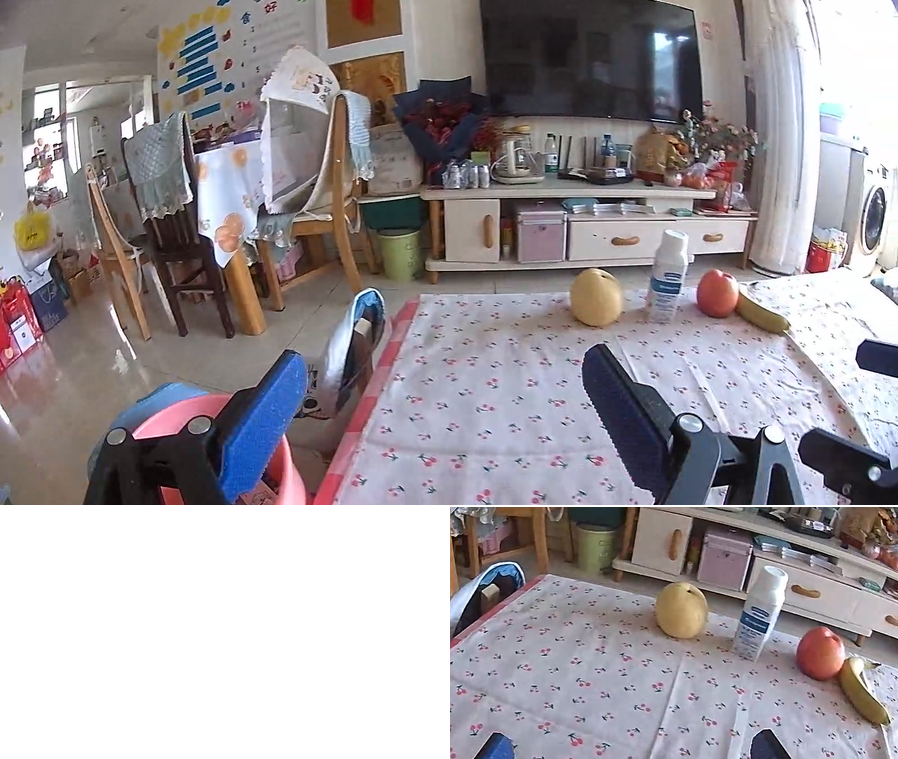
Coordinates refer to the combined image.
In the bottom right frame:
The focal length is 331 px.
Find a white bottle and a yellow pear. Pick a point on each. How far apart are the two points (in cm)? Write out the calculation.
White bottle: pixel (758, 613), depth ≈ 42.8 cm
Yellow pear: pixel (681, 608), depth ≈ 46.0 cm
Gap in the image plane ≈ 10.5 cm
Depth gap = 46.0 − 42.8 = 3.2 cm
Total distance = √(gap in the image plane² + depth gap²) = √(10.5² + 3.2²) = 11.0 cm
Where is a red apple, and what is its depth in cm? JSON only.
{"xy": [819, 653], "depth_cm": 42.6}
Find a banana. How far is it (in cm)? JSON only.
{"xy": [863, 692], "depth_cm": 38.6}
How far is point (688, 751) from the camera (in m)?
0.33
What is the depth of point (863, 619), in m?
1.33
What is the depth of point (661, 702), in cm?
38.1
